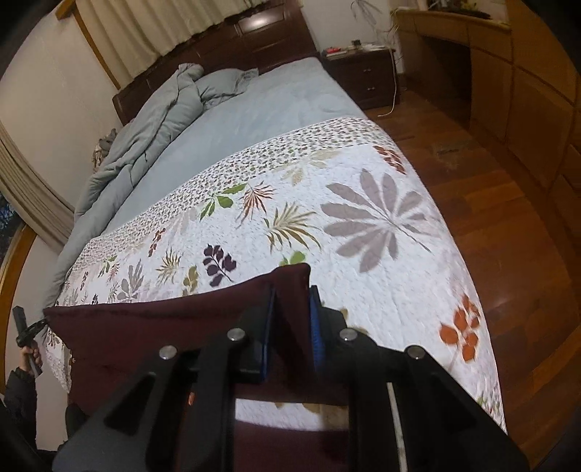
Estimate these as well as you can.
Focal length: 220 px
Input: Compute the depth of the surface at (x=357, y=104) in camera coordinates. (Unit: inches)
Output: 54.4 inches
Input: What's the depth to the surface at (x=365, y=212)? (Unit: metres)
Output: 0.319 metres
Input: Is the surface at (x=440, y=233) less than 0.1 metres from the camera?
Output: No
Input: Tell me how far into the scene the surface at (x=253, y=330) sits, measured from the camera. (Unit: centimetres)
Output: 8.5 centimetres
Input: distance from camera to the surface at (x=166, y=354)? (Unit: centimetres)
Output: 6.5 centimetres
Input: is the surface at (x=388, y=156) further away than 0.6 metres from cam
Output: No
